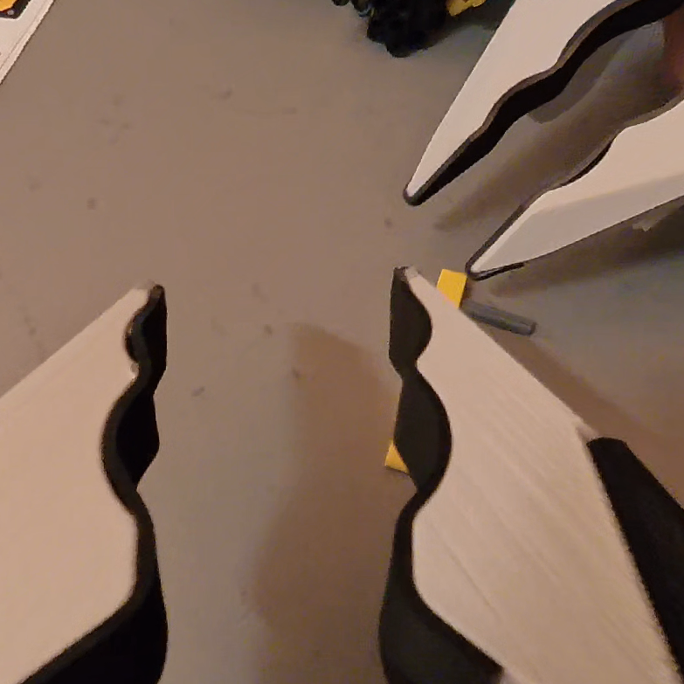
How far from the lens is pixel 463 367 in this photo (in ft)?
0.360

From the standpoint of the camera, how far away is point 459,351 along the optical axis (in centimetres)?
11.3

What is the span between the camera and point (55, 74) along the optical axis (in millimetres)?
269

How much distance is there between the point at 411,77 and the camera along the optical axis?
0.952 feet

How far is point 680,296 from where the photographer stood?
0.242 meters

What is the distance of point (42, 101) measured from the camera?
0.260m
